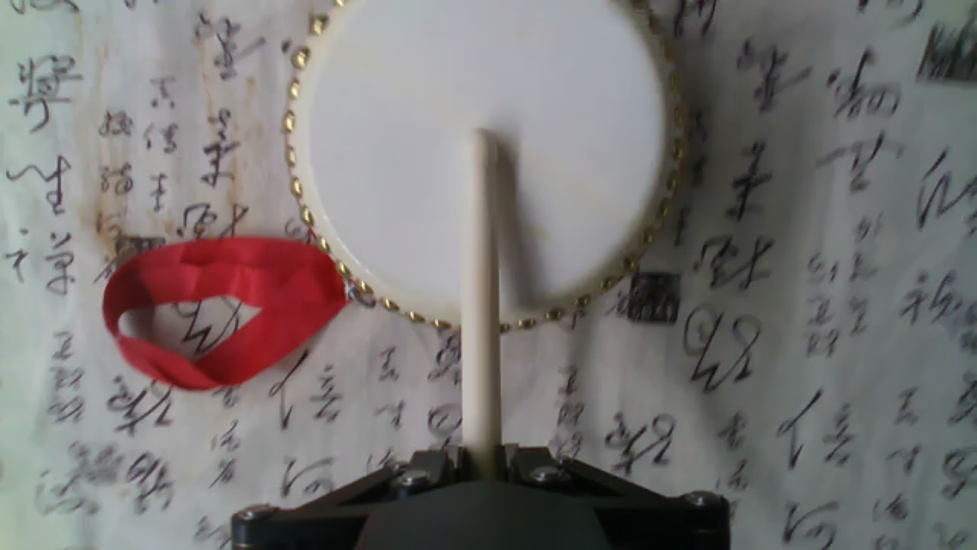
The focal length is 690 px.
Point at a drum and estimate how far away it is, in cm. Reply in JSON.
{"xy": [547, 71], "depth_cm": 26.6}
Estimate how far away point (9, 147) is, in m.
0.398
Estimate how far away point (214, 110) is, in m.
0.389
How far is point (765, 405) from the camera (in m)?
0.405
